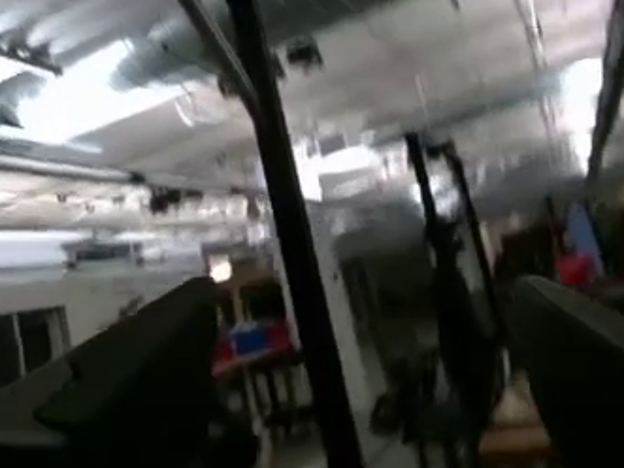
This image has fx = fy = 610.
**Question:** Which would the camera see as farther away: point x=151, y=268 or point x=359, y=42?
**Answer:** point x=151, y=268

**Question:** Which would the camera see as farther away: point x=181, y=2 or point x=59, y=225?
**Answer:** point x=59, y=225

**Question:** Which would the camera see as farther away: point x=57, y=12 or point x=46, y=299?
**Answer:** point x=46, y=299

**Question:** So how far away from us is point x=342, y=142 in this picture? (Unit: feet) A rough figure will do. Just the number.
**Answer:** 17

